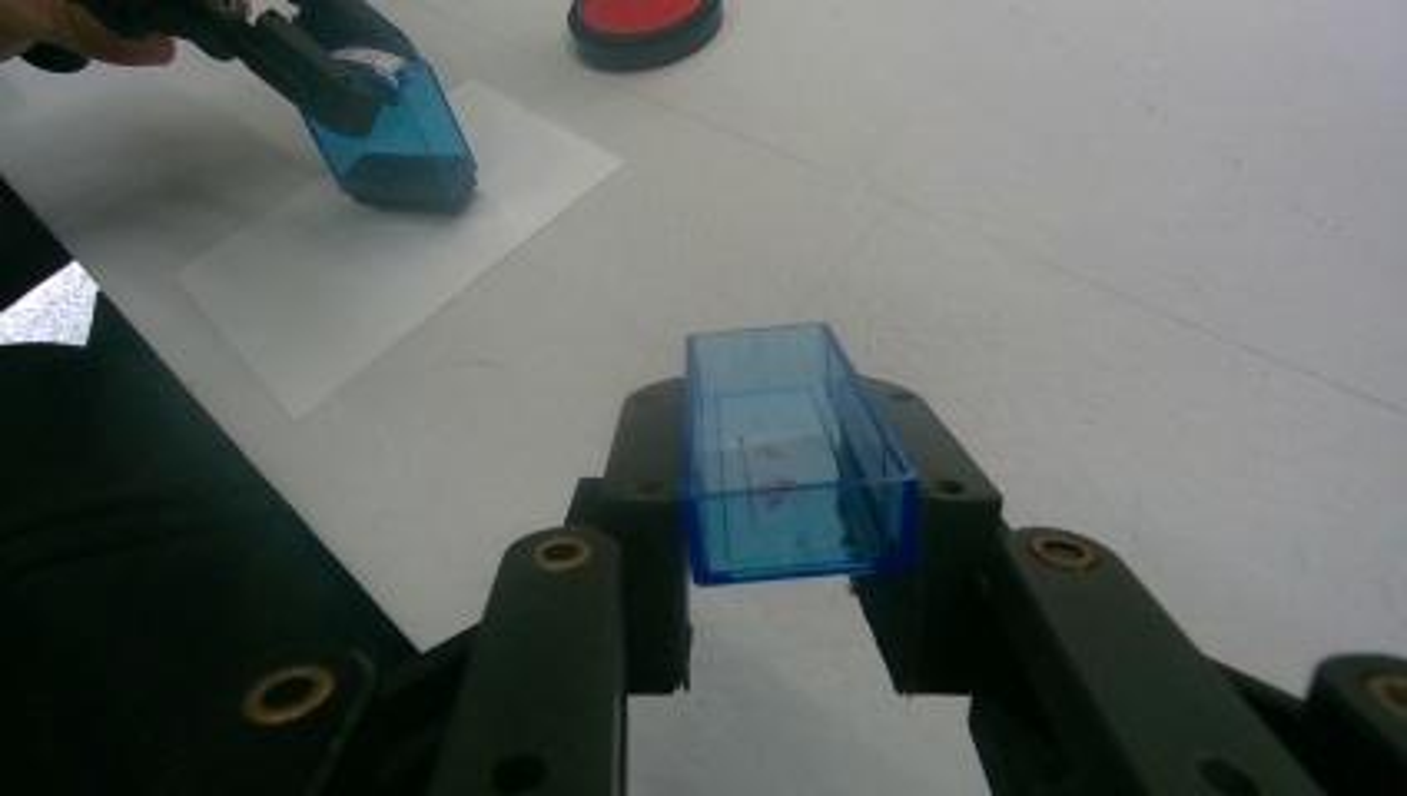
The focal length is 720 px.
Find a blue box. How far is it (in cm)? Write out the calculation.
Pixel: (798, 492)
Opposite edges: (685, 459), (897, 444)
Size in pixels = sqrt((897 - 685)**2 + (459 - 444)**2) = 213 px
Real size ~ 2.4 cm
Depth = focal length * real size / size in pixels = 720 * 2.4 / 213 = 8.1 cm
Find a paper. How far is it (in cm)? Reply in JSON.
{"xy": [320, 286], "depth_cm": 26.5}
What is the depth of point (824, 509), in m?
0.077
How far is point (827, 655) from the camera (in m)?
0.169
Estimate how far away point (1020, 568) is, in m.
0.068
